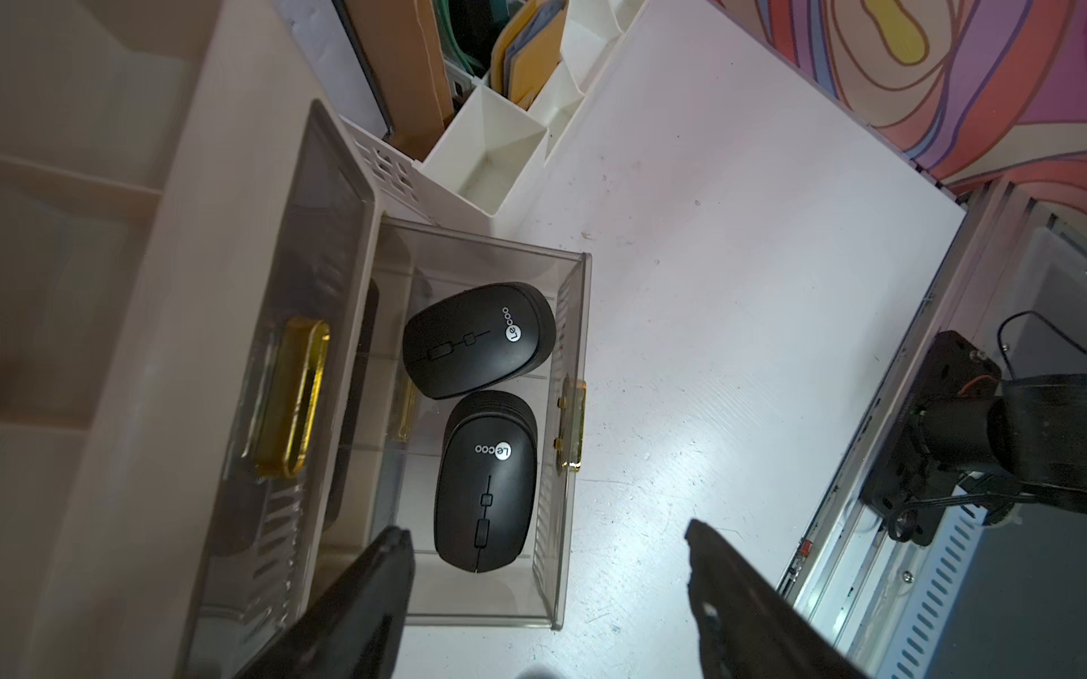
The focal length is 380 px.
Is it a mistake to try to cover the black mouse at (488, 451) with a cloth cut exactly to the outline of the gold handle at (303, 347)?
yes

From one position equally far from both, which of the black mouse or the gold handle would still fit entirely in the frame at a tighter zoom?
the gold handle

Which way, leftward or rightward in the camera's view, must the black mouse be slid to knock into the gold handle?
leftward

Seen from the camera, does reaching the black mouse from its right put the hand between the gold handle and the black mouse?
no

